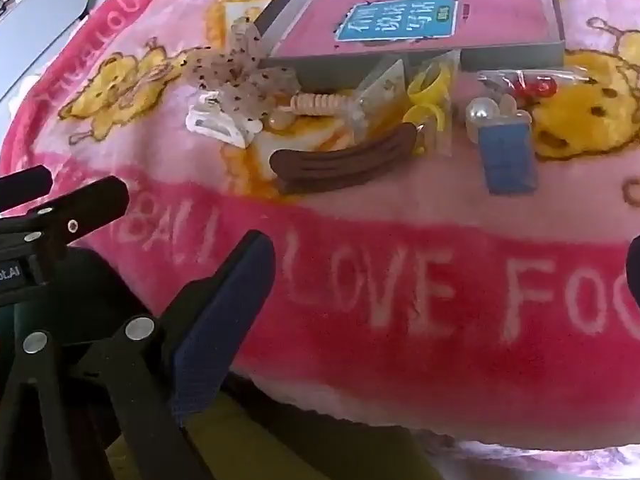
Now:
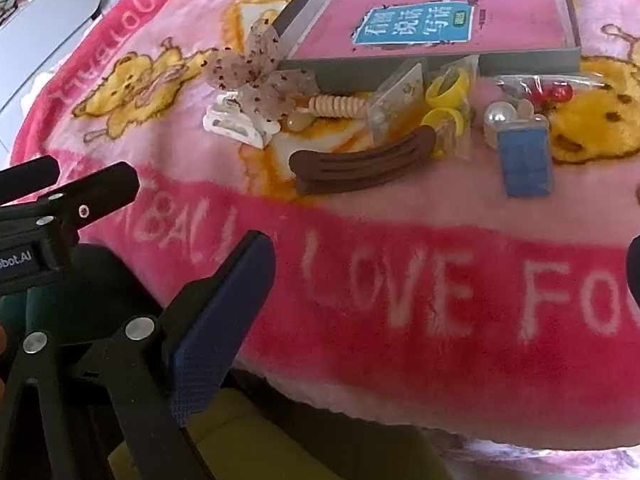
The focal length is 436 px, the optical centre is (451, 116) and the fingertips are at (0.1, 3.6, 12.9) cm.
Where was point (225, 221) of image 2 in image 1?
[207, 222]
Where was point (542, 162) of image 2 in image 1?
[524, 158]
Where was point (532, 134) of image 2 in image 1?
[514, 129]
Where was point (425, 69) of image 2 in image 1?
[407, 65]
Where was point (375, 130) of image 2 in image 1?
[355, 128]
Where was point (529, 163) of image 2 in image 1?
[510, 159]
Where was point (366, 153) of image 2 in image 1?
[347, 151]
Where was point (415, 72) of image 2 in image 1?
[396, 68]
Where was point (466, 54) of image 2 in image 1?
[448, 50]
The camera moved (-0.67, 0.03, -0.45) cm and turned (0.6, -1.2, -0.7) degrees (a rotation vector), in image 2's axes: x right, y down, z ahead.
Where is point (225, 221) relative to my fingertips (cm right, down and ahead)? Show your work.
Match in image 1: (207, 222)
Lens distortion: too large to triangulate
Depth by eye ≈ 28.5 cm
Right of the camera ≈ -16.8 cm
Down from the camera ≈ 7.9 cm
From the fingertips = (right, down, depth) − fingertips = (-16.8, 7.9, 28.5) − (0.1, 3.6, 12.9) = (-16.9, 4.3, 15.6) cm
Is that point where the fingertips would close? no
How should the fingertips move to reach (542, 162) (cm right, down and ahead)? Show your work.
Match in image 1: (524, 158)
Lens distortion: small
With the camera's turn undone = (524, 158) rotated by (-0.6, 1.2, 0.7) degrees = (533, 164)
Shift in x = 533 − 542 = -9 px, too small to triangulate
Depth by eye ≈ 26.1 cm
Right of the camera ≈ 5.5 cm
Down from the camera ≈ 2.9 cm
From the fingertips = (right, down, depth) − fingertips = (5.5, 2.9, 26.1) − (0.1, 3.6, 12.9) = (5.4, -0.7, 13.2) cm
Is that point where the fingertips would close? no
